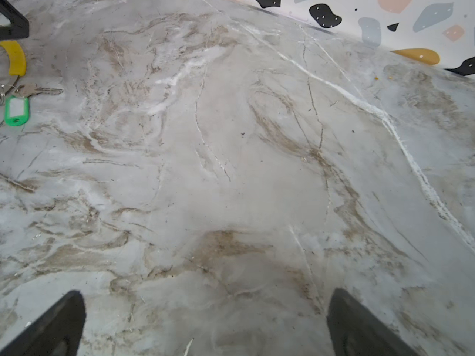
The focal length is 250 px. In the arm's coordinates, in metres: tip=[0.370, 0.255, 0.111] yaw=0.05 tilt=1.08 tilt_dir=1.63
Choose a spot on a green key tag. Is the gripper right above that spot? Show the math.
Green key tag: pixel (16, 104)
Going straight down, the gripper lands at: (205, 321)
Gap right in the picture ≈ -0.209 m
Gap up in the picture ≈ 0.195 m
Picture right, in the arm's axes = (cos(yaw), sin(yaw)) = (cos(0.05), sin(0.05)) = (0.999, 0.050)
Picture up, in the arm's axes = (-sin(yaw), cos(yaw)) = (-0.050, 0.999)
Move = gap right * picture right + gap up * picture up = -0.209 * (0.999, 0.050) + 0.195 * (-0.050, 0.999) = (-0.219, 0.184) m
Target = tip + move = (0.370, 0.255) + (-0.219, 0.184) = (0.151, 0.439) m
Distance to move = sqrt((-0.219)^2 + 0.184^2) = 0.286 m
Lined up (within 0.02 m)? 0.286 >= 0.02, so no
